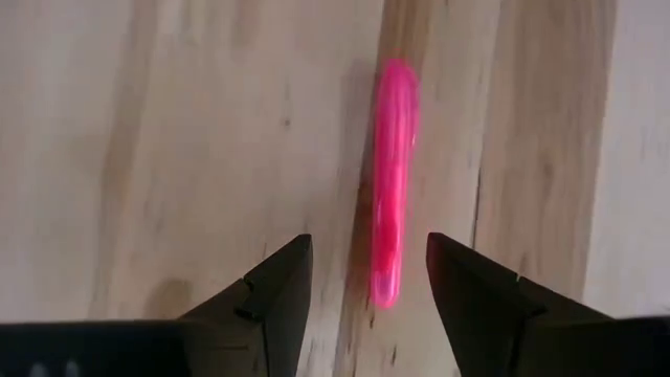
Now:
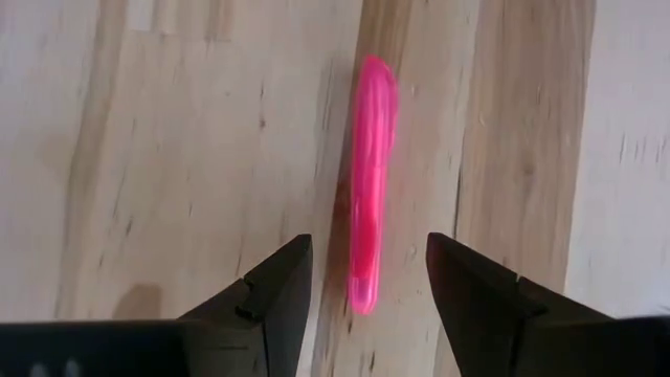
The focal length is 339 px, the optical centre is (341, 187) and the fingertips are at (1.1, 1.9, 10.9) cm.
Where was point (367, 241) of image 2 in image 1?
[388, 238]
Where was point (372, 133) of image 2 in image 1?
[394, 135]
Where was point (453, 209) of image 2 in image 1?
[474, 207]
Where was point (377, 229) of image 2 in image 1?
[398, 227]
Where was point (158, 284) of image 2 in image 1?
[187, 278]
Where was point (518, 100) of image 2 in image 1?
[538, 100]
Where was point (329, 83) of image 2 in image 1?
[351, 85]
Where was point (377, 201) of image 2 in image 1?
[399, 201]
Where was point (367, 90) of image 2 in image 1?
[390, 93]
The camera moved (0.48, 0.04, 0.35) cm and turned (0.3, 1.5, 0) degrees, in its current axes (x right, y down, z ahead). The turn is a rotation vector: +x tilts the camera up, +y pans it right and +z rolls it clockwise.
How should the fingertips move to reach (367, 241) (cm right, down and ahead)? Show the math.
In image 1: (388, 238)
Lens distortion: small
Corrected for the turn = (388, 238) rotated by (-0.3, -1.5, 0) degrees = (379, 240)
Shift in x = 379 − 367 = 12 px
Pixels from centre = 379 − 341 = 38 px
Depth = (focal length × move right − pixels from centre × move ahead) / shift = (339 × 0.48 − 38 × 0.35) / 12 = (162.72 − 13.3) / 12 = 149.42 / 12 = 12.5 cm
Right of the camera = (x − centre x) × depth / focal length = (367 − 341) × 12.5 / 339 = 1.0 cm
Down from the camera = (y − centre y) × depth / focal length = (241 − 187) × 12.5 / 339 = 2.0 cm
From the fingertips = (right, down, depth) − fingertips = (1.0, 2.0, 12.5) − (1.1, 1.9, 10.9) = (-0.1, 0.1, 1.6) cm
Between the fingers? maybe
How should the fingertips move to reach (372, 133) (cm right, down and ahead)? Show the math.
In image 1: (394, 135)
Lens distortion: small
Corrected for the turn = (394, 135) rotated by (-0.3, -1.5, 0) degrees = (385, 137)
Shift in x = 385 − 372 = 13 px
Pixels from centre = 385 − 341 = 44 px
Depth = (focal length × move right − pixels from centre × move ahead) / shift = (339 × 0.48 − 44 × 0.35) / 13 = (162.72 − 15.4) / 13 = 147.32 / 13 = 11.3 cm
Right of the camera = (x − centre x) × depth / focal length = (372 − 341) × 11.3 / 339 = 1.0 cm
Down from the camera = (y − centre y) × depth / focal length = (133 − 187) × 11.3 / 339 = -1.8 cm
From the fingertips = (right, down, depth) − fingertips = (1.0, -1.8, 11.3) − (1.1, 1.9, 10.9) = (-0.1, -3.7, 0.4) cm
Between the fingers? no
